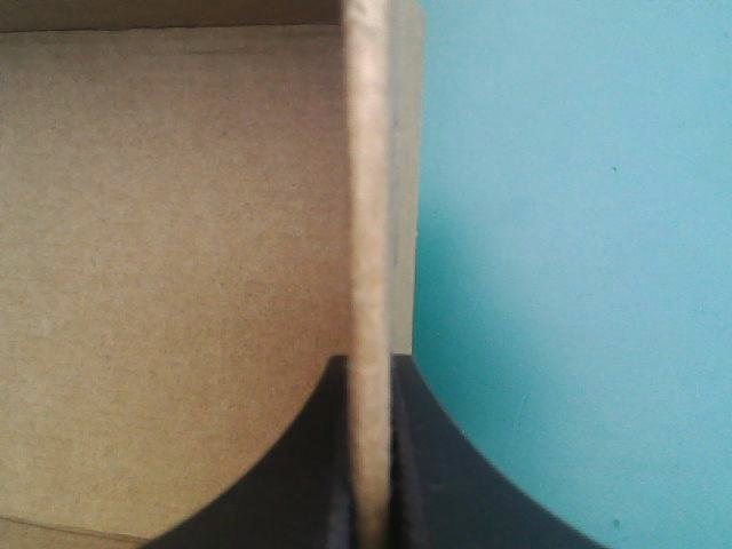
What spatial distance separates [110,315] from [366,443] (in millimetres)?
138

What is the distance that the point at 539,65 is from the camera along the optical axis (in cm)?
30.3

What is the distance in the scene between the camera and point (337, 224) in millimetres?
174

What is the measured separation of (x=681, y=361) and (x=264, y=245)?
0.208 metres

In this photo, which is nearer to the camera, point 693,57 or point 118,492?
point 118,492

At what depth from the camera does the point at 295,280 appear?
0.587 ft

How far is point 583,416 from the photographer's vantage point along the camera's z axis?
0.899ft

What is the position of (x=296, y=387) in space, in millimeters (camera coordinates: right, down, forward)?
(-22, 46, 186)

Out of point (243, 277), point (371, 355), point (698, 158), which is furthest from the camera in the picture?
point (698, 158)

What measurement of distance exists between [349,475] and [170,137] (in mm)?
132

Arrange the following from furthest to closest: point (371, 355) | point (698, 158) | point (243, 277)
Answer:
1. point (698, 158)
2. point (243, 277)
3. point (371, 355)

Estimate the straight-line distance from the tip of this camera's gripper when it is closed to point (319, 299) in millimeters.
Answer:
61

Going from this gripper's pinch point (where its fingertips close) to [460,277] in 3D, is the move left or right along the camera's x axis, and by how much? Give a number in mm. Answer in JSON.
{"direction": "right", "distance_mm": 49}

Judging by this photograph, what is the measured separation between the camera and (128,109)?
177 mm

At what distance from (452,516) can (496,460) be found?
0.234 meters

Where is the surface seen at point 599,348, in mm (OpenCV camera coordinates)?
(114, 49, 276)

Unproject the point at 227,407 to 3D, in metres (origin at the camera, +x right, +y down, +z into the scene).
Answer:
(-0.046, 0.054, 0.191)

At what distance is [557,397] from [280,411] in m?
0.153

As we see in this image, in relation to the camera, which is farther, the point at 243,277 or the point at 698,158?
the point at 698,158

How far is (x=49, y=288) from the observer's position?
192mm

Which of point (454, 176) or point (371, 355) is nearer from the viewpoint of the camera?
point (371, 355)

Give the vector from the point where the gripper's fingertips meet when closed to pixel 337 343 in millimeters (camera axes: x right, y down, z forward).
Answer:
(-10, -1, 59)

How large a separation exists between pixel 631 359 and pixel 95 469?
0.773ft

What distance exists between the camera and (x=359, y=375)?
8.0 cm

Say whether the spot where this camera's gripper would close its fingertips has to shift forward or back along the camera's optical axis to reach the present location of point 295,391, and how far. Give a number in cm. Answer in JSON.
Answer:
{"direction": "forward", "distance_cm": 6.4}

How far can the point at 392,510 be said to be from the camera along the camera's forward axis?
0.083 metres

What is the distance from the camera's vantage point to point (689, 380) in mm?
266
